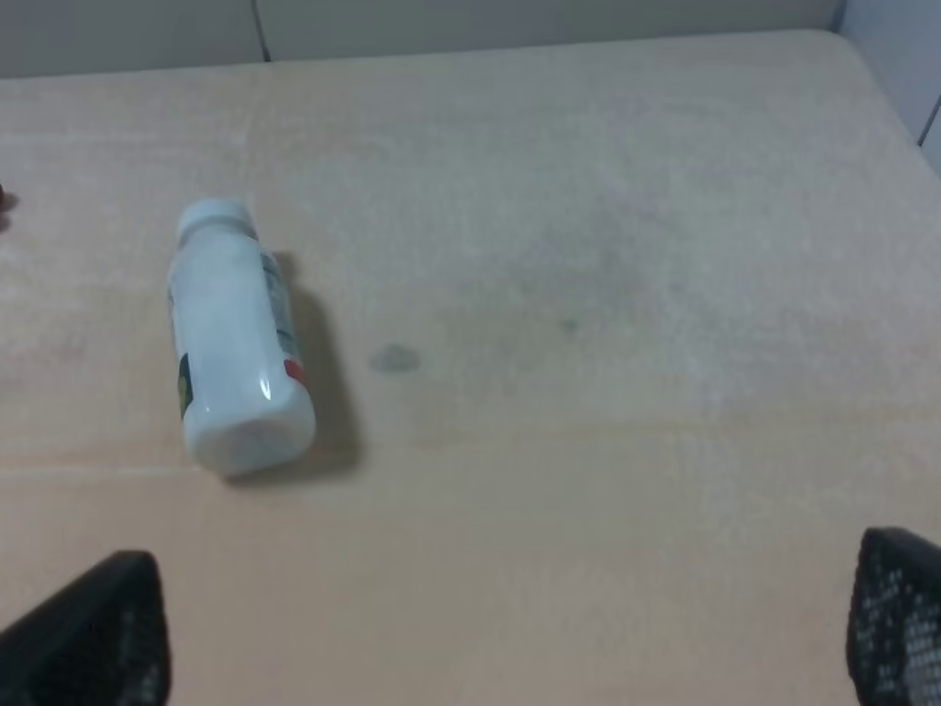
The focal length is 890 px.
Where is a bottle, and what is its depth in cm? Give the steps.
Location: (246, 411)
Edge pixels: (176, 347), (290, 322)
Apparent span = sqrt((290 - 176)^2 + (347 - 322)^2) = 117 px
Real span ≈ 5.1 cm
Distance from the camera = focal length * real span / apparent span = 890 * 5.1 / 117 = 38.8 cm
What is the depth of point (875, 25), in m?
0.634
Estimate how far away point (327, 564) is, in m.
0.388
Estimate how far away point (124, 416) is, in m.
0.438
